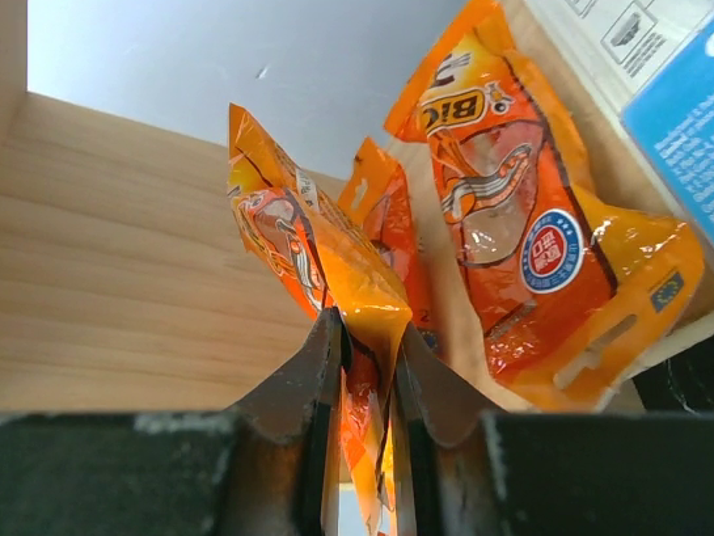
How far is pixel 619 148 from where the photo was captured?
0.535 ft

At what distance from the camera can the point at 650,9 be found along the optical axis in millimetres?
159

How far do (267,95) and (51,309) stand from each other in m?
0.29

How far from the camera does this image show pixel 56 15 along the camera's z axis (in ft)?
1.26

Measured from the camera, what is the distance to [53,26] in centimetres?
38.3

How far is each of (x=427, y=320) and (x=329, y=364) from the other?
13.9 centimetres

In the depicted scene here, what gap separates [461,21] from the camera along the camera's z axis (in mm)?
218

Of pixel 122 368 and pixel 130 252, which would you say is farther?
pixel 130 252

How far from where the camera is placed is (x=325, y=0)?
0.47m

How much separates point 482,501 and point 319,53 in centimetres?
48.6

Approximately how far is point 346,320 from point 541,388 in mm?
61

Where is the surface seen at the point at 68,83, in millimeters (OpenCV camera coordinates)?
(-217, -139, 387)

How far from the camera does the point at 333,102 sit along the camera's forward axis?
47.5cm

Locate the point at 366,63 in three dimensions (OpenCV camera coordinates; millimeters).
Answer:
(9, -197, 490)

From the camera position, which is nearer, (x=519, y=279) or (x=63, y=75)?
(x=519, y=279)

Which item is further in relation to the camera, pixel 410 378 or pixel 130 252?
pixel 130 252

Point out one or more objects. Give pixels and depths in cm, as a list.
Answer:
- shiny orange razor pack [305, 247]: 14.9 cm

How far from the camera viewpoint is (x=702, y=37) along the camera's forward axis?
0.12 metres
